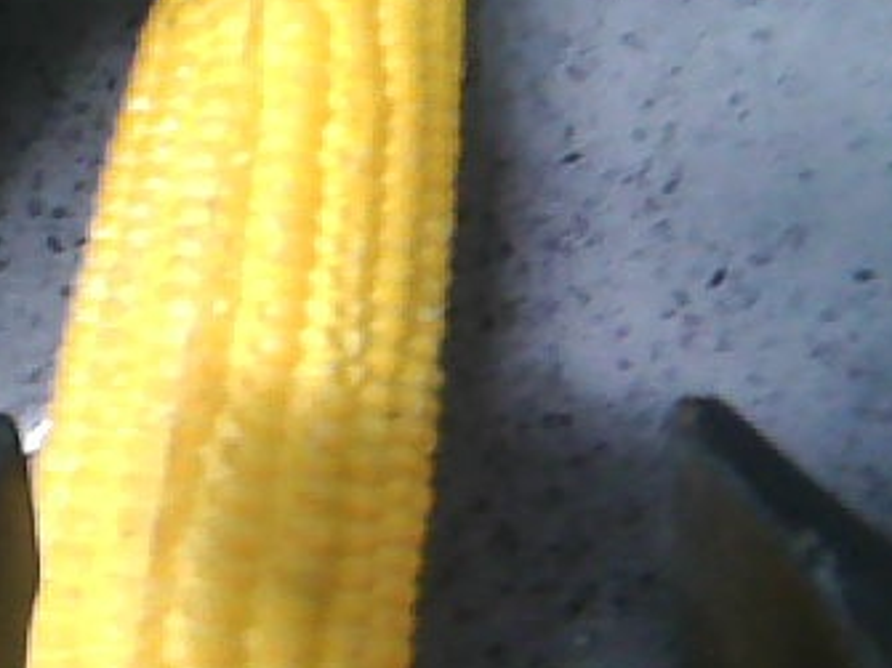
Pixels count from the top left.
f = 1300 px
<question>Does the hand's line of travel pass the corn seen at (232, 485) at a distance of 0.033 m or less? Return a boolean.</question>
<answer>True</answer>
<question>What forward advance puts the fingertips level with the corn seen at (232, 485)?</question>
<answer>0.029 m</answer>
